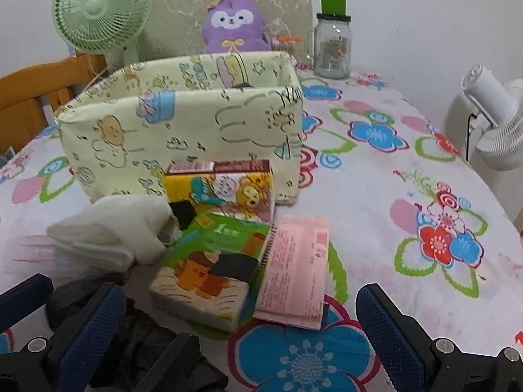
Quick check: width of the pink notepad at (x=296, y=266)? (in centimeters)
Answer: 3.9 centimeters.
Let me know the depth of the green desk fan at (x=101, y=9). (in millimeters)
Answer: 369 millimeters.
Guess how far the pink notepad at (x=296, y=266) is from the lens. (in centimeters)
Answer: 17.0 centimeters.
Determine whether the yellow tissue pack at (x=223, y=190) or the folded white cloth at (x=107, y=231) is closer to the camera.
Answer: The folded white cloth.
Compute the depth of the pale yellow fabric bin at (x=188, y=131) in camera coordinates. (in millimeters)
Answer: 185 millimeters.
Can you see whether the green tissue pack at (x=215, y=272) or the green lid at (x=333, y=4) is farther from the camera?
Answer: The green lid.
